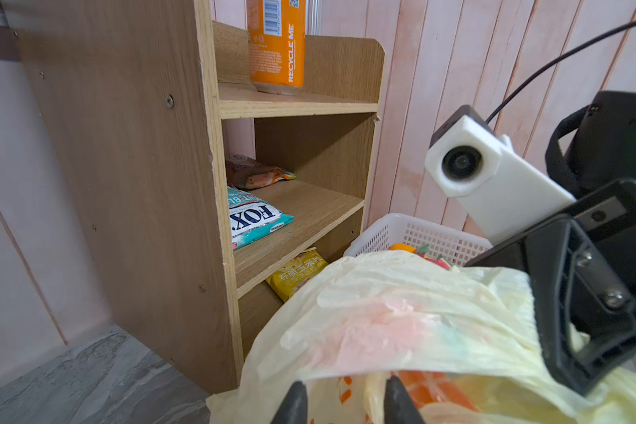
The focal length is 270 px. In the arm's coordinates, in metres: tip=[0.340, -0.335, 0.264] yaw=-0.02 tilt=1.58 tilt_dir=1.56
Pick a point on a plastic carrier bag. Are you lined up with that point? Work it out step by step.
Plastic carrier bag: pixel (386, 314)
Going straight down, the gripper lands at: (342, 394)
Gap right in the image ~ 0.016 m
Gap up in the image ~ 0.020 m
Image right, in the arm's axes = (cos(yaw), sin(yaw)) = (cos(-0.02), sin(-0.02)) = (1.000, -0.020)
Image up, in the arm's axes = (-sin(yaw), cos(yaw)) = (0.020, 1.000)
Move = gap right * image right + gap up * image up = 0.016 * (1.000, -0.020) + 0.020 * (0.020, 1.000) = (0.016, 0.020) m
Target = tip + move = (0.340, -0.335) + (0.016, 0.020) = (0.356, -0.315) m
Distance to move = sqrt(0.016**2 + 0.020**2) = 0.026 m
Lined up (within 0.02 m)? 0.026 >= 0.02, so no
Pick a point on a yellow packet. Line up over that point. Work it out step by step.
Yellow packet: pixel (308, 262)
Going straight down, the gripper lands at: (342, 394)
Gap right in the image ~ -0.053 m
Gap up in the image ~ 0.390 m
Image right, in the arm's axes = (cos(yaw), sin(yaw)) = (cos(-0.02), sin(-0.02)) = (1.000, -0.020)
Image up, in the arm's axes = (-sin(yaw), cos(yaw)) = (0.020, 1.000)
Move = gap right * image right + gap up * image up = -0.053 * (1.000, -0.020) + 0.390 * (0.020, 1.000) = (-0.045, 0.391) m
Target = tip + move = (0.340, -0.335) + (-0.045, 0.391) = (0.295, 0.056) m
Distance to move = sqrt((-0.045)**2 + 0.391**2) = 0.394 m
Lined up before moving (within 0.02 m)? 0.394 >= 0.02, so no
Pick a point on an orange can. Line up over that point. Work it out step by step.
Orange can: pixel (274, 6)
Going straight down, the gripper lands at: (342, 394)
Gap right in the image ~ -0.082 m
Gap up in the image ~ 0.292 m
Image right, in the arm's axes = (cos(yaw), sin(yaw)) = (cos(-0.02), sin(-0.02)) = (1.000, -0.020)
Image up, in the arm's axes = (-sin(yaw), cos(yaw)) = (0.020, 1.000)
Move = gap right * image right + gap up * image up = -0.082 * (1.000, -0.020) + 0.292 * (0.020, 1.000) = (-0.076, 0.294) m
Target = tip + move = (0.340, -0.335) + (-0.076, 0.294) = (0.264, -0.041) m
Distance to move = sqrt((-0.076)**2 + 0.294**2) = 0.304 m
Lined up before moving (within 0.02 m)? 0.304 >= 0.02, so no
